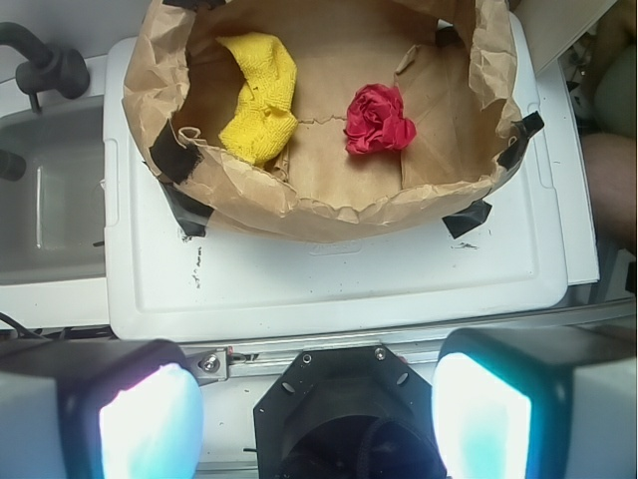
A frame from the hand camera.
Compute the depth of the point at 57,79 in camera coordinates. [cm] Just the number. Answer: 30.1
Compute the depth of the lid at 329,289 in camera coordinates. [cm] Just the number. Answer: 28.8
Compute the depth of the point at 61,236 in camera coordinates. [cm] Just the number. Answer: 32.4
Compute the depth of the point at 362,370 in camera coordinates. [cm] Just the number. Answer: 26.3
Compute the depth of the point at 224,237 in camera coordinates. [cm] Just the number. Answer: 29.5
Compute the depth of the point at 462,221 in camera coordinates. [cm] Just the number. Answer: 27.0
